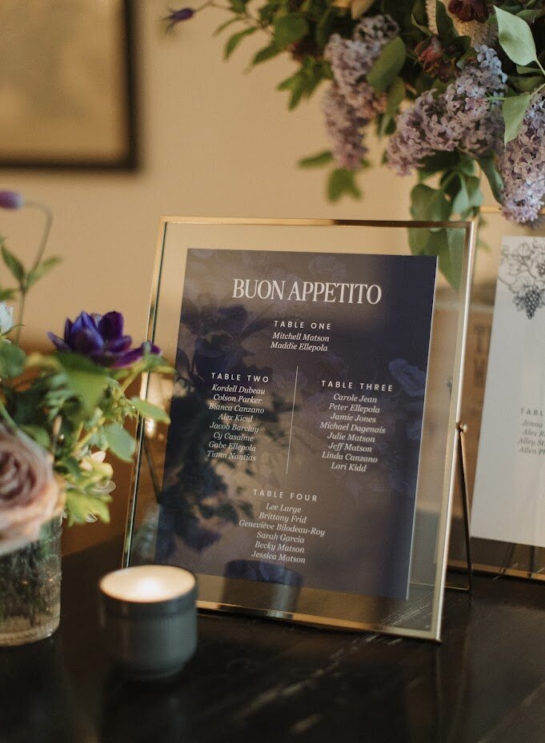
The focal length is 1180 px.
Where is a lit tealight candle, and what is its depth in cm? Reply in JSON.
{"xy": [150, 619], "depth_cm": 66.4}
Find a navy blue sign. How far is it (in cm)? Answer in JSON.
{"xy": [298, 417], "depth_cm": 77.1}
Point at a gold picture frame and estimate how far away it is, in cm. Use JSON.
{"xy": [431, 437], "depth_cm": 74.8}
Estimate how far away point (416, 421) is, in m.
0.749
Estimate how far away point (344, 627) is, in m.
0.741
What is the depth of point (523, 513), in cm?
81.7
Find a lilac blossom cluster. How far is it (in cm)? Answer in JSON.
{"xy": [354, 87], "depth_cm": 83.2}
